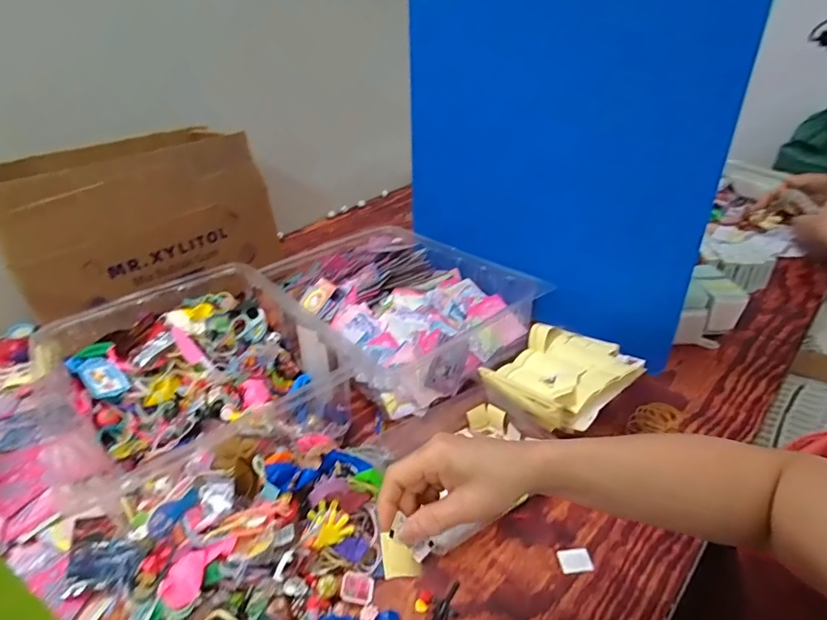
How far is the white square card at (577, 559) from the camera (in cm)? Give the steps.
Opposite edges: (558, 561), (592, 561)
Actual size ~ 3.7 cm
Apparent size = 592 - 558 = 34 px
Focal length ~ 470 px
Distance from the camera = focal length * actual size / apparent size = 470 * 3.7 / 34 = 51.1 cm
